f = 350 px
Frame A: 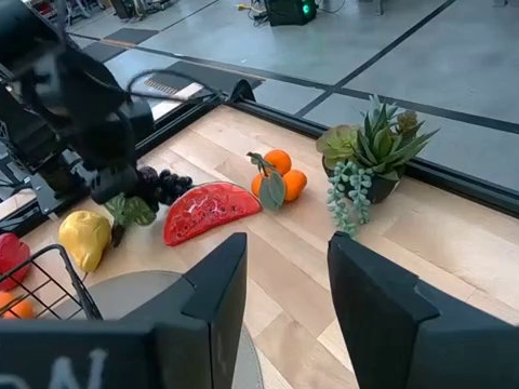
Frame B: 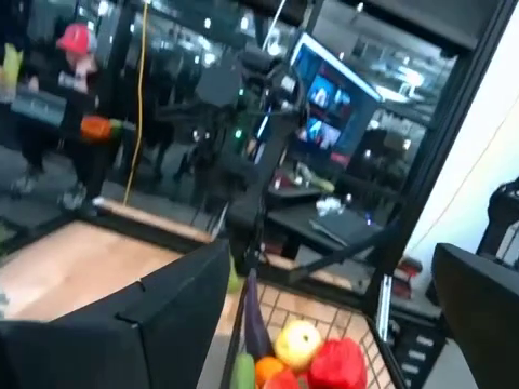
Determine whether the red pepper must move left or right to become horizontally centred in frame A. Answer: right
